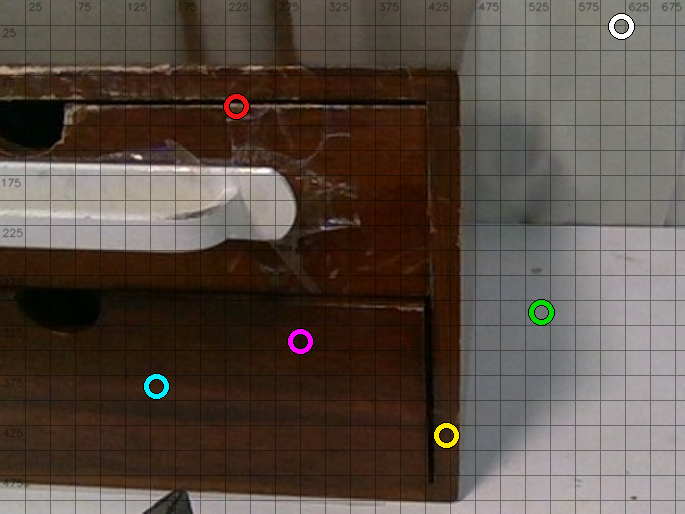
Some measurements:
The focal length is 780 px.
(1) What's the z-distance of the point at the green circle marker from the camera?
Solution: Close to 53.6 centimetres.
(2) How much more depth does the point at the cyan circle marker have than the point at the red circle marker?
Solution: My estimate is 6.2 centimetres.
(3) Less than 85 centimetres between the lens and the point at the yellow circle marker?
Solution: Yes.
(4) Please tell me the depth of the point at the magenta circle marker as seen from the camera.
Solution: It's roughly 33.6 centimetres from the lens.
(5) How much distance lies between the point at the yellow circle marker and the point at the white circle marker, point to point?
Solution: It comes to 36.2 centimetres.
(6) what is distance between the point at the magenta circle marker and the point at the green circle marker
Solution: It's about 25.5 centimetres.
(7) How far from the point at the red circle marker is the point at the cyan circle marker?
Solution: ~13.9 centimetres
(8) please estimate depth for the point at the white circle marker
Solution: 56.1 centimetres from the camera.
